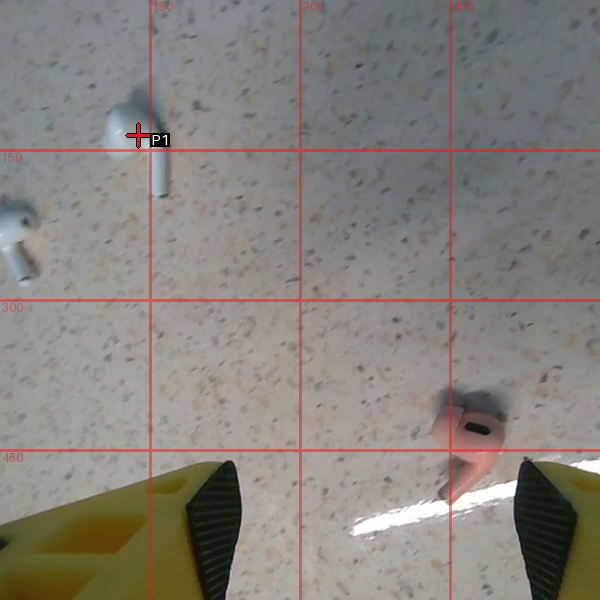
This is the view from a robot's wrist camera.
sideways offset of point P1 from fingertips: 8.1 centimetres to the left
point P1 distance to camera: 16.6 centimetres
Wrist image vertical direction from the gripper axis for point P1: up
